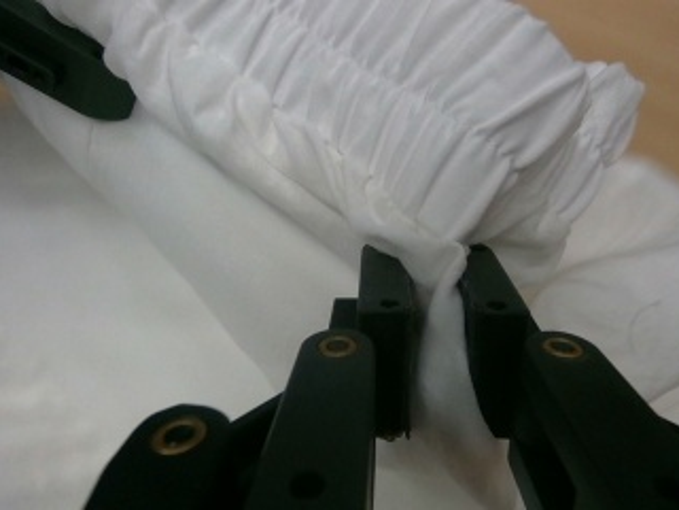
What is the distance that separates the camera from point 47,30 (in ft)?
0.439

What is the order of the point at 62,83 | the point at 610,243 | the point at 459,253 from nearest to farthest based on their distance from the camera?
the point at 459,253
the point at 62,83
the point at 610,243

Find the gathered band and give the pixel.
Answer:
[440, 264]

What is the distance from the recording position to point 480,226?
0.094m

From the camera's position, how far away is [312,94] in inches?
3.90

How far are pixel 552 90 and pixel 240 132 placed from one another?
66 mm

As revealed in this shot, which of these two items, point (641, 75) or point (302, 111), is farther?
point (641, 75)

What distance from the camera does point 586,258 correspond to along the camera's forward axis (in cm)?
18.8

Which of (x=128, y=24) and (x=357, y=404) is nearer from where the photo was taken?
(x=357, y=404)

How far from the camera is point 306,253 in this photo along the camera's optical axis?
11.3cm

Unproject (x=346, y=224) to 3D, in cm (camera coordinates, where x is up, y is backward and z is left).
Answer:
(0.7, -10.0, -0.2)

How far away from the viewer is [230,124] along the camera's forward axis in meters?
0.105

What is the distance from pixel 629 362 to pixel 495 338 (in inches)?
4.83

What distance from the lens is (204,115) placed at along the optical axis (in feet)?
0.351

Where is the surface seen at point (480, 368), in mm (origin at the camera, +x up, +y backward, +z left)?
(-19, -75, -24)

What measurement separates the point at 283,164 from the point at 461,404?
0.062 m

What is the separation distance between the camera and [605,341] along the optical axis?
0.548 feet

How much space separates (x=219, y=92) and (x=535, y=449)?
0.314 feet
